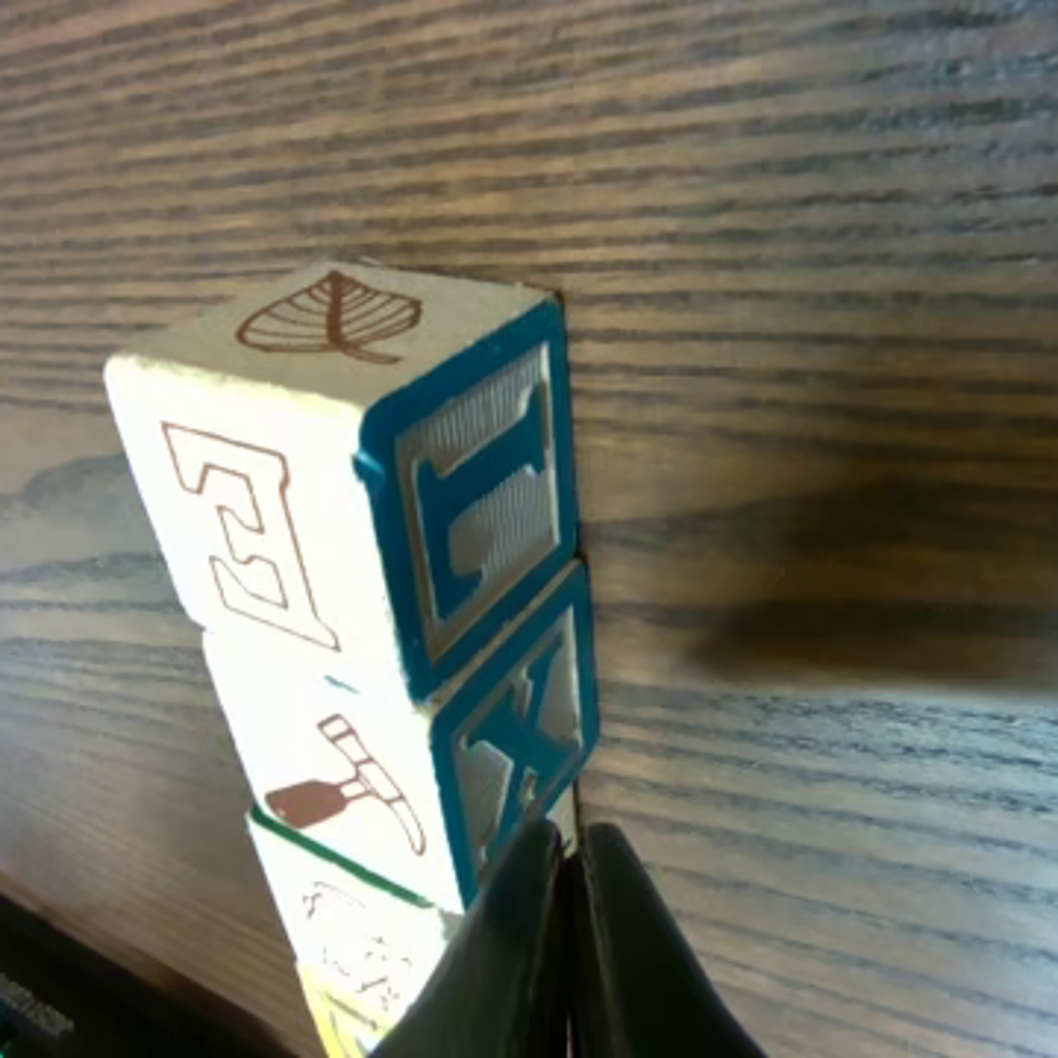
From where this photo was taken, how far away is the block at (x=342, y=415)?
Options: 50.0 cm | 7.4 cm | 14.0 cm | 26.4 cm

7.4 cm

With the gripper opened to 2 cm, will the block at (x=342, y=415) fit between the fingers?
Options: Yes | No

No

